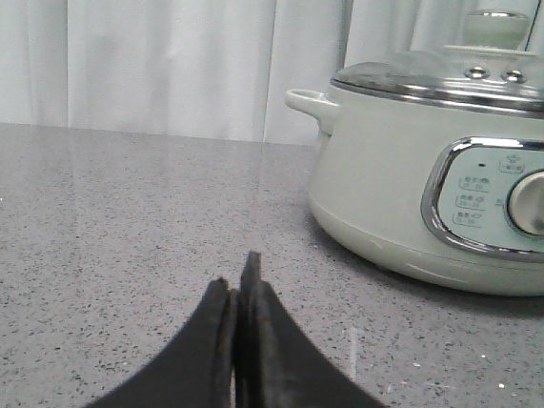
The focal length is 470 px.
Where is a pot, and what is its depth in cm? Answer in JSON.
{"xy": [429, 185], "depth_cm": 29.9}
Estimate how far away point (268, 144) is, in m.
0.763
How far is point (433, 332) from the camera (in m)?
0.285
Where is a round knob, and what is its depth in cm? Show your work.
Position in the image: (528, 200)
Edge pixels: (528, 175), (528, 233)
Span in pixels = 233 − 175 = 58 px
Real span ≈ 3.4 cm
Distance from the camera = focal length × real span / span in pixels = 470 × 3.4 / 58 = 27.6 cm
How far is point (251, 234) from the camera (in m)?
0.406
